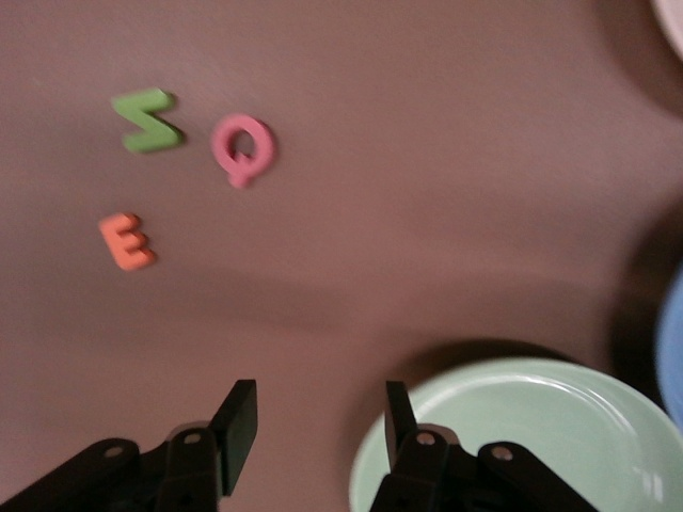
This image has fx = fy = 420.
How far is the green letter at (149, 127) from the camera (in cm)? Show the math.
True span ≈ 3.2 cm
Edge pixels: (141, 91), (155, 150)
Apparent span = √((155 - 141)² + (150 - 91)²) = 61 px
Distance = focal length × true span / apparent span = 420 × 3.2 / 61 = 22.0 cm
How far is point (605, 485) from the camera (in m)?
0.26
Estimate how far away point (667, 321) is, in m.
0.21
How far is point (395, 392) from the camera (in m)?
0.15
